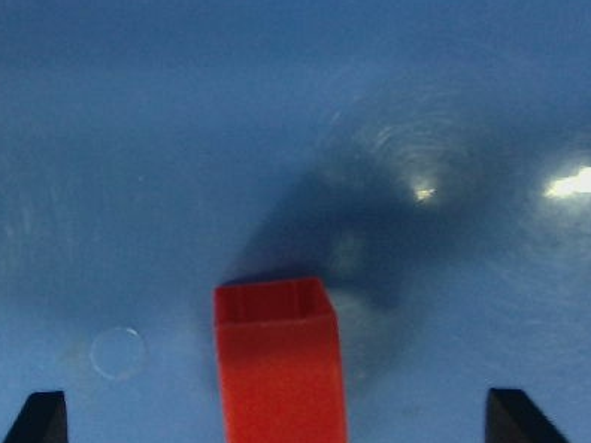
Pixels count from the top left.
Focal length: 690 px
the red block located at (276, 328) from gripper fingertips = 1.8 centimeters.
